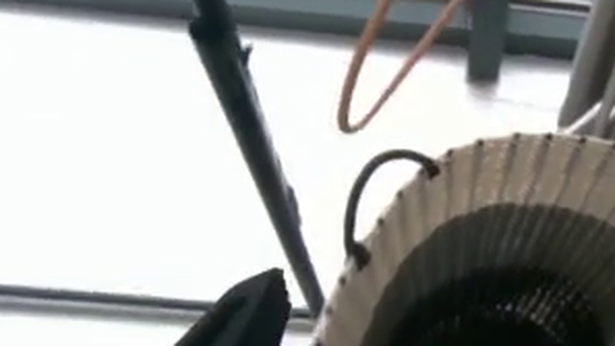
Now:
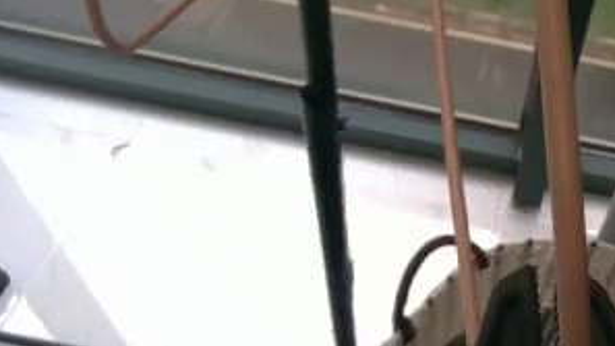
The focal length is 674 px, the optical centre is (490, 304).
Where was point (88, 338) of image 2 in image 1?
[46, 278]
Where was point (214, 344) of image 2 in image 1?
[177, 267]
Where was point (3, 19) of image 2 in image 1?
out of view
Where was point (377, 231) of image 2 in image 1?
[328, 125]
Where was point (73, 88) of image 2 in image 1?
out of view
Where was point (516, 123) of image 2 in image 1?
out of view
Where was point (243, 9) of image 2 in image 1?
out of view
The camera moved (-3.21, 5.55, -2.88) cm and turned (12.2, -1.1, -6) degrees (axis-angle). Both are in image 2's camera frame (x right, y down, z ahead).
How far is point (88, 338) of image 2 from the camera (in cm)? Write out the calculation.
Match in image 1: (46, 278)
Lens distortion: too large to triangulate
Depth by eye ≈ 116.2 cm
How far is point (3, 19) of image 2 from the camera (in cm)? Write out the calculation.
Match in image 1: out of view, so can't triangulate
Depth by eye ≈ 145.9 cm
